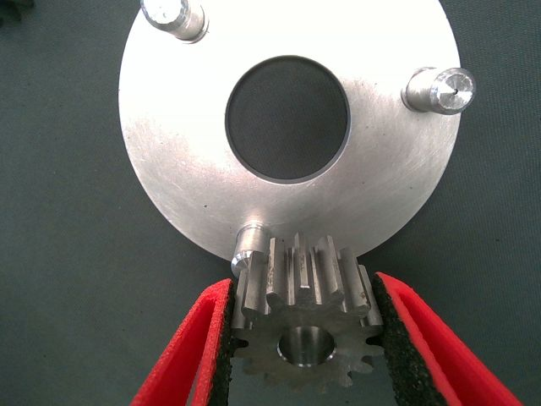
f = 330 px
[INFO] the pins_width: 1.4 cm
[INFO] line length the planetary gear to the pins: 8.1 cm
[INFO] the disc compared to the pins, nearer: the pins
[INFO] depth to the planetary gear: 8.7 cm
